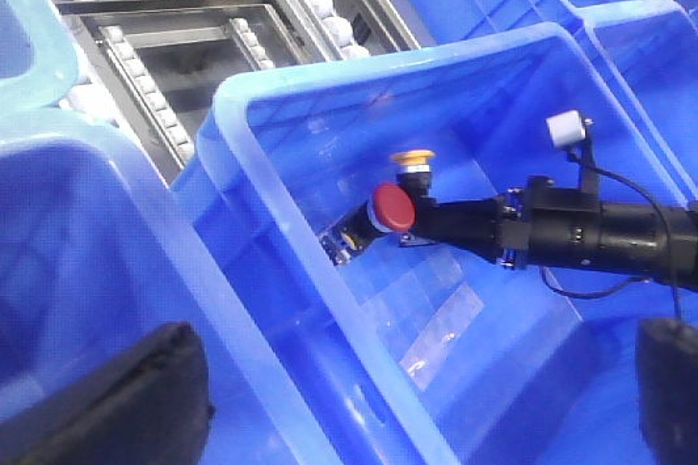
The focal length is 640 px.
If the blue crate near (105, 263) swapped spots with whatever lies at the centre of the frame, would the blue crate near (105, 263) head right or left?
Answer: Right
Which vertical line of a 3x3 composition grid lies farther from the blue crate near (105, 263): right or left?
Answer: Right
